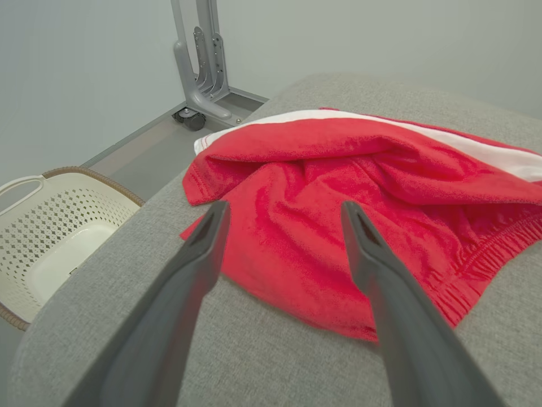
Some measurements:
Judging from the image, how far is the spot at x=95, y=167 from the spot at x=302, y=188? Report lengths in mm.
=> ~734 mm
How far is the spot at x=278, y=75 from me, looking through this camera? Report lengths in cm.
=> ~80.7 cm
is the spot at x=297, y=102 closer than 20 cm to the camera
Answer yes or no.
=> No
